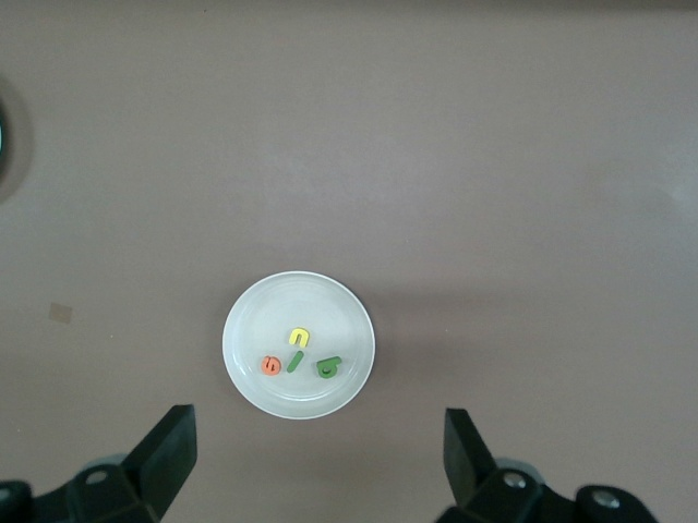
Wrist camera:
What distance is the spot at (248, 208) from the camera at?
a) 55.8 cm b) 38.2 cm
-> a
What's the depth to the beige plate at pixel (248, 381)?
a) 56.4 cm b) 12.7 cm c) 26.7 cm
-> a
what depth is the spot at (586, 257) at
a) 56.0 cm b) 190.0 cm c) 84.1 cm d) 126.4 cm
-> a
